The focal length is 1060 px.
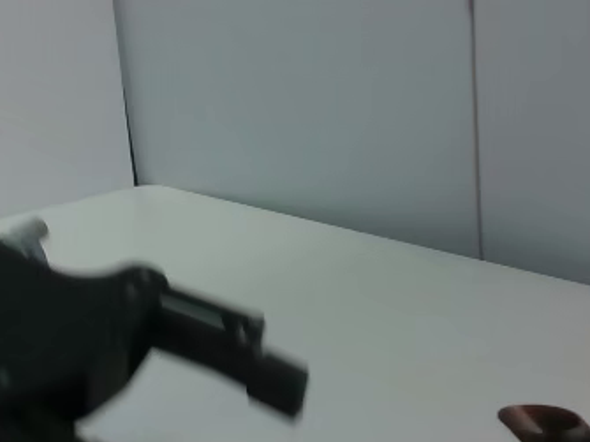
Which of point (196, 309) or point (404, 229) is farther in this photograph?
point (404, 229)

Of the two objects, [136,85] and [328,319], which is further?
[136,85]

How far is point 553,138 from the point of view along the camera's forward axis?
65.1cm

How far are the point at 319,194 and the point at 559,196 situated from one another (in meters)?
0.21

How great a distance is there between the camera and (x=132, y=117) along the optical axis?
983 mm

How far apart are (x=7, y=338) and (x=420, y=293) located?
0.37 m

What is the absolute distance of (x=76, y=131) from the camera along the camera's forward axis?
948mm

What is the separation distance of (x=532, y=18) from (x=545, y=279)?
0.15 metres

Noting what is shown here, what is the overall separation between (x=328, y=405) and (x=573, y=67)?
10.14 inches

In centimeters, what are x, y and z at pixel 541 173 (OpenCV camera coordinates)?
(14.8, -2.8, 66.5)

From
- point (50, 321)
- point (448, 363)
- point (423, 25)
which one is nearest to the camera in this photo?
point (50, 321)

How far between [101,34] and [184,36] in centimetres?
9.5

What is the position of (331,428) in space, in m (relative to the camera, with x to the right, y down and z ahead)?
(0.017, 0.093, 0.478)

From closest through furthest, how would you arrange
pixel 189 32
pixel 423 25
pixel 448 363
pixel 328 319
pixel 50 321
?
pixel 50 321 < pixel 448 363 < pixel 328 319 < pixel 423 25 < pixel 189 32

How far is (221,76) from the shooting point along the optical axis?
87.5 cm

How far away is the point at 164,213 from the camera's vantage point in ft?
2.92

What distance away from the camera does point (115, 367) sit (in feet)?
1.07

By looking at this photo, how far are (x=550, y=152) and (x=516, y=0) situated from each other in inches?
3.59

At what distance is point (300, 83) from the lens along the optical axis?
31.76 inches

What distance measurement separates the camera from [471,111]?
2.277 feet

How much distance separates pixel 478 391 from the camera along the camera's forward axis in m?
0.51

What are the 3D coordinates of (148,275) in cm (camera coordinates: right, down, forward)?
(-4.8, 1.8, 35.0)

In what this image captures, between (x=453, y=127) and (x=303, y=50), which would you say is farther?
(x=303, y=50)
